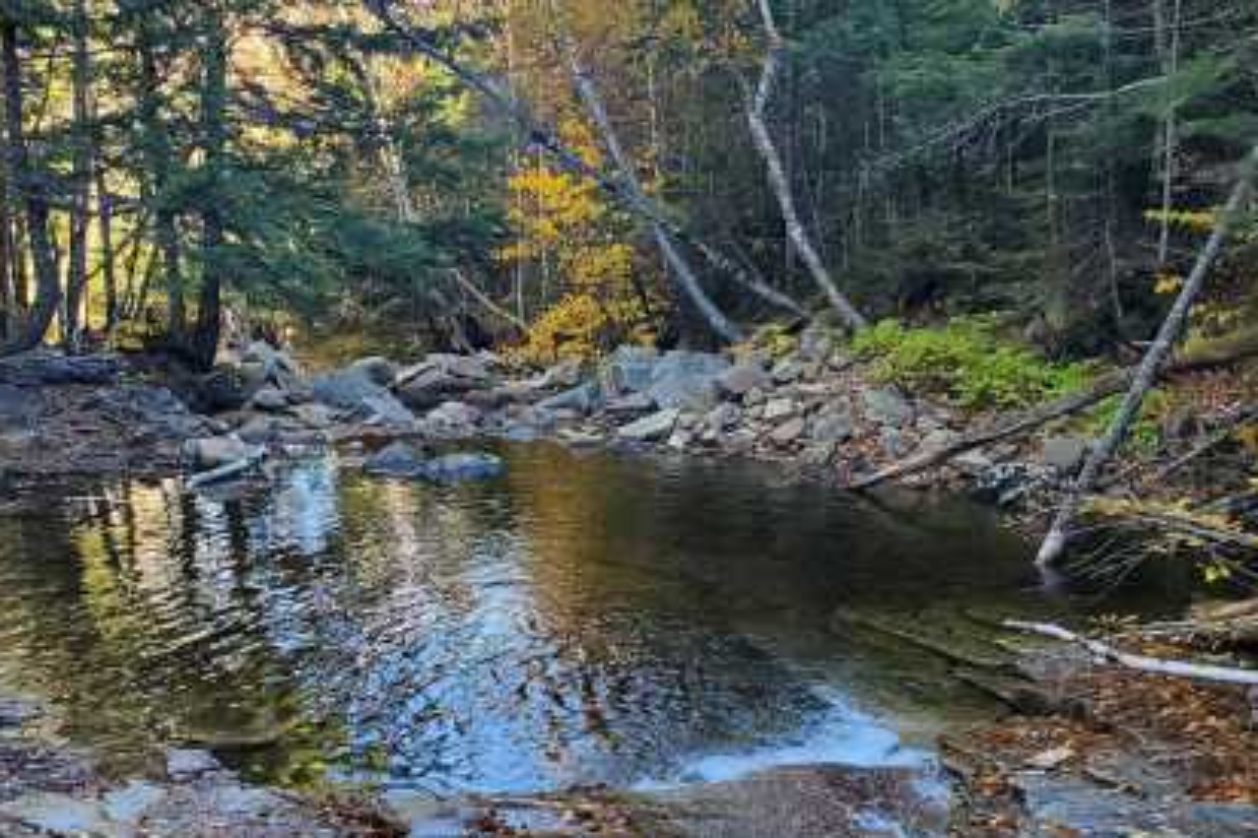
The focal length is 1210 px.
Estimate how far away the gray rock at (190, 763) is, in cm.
793.4
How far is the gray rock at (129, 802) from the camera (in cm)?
712.1
